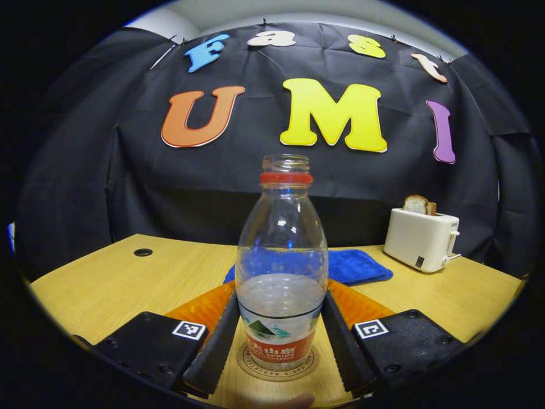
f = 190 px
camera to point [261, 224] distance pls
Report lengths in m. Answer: 0.099
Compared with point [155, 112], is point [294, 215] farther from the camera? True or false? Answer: false
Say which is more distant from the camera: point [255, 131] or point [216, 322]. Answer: point [255, 131]
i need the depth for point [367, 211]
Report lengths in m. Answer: 0.484
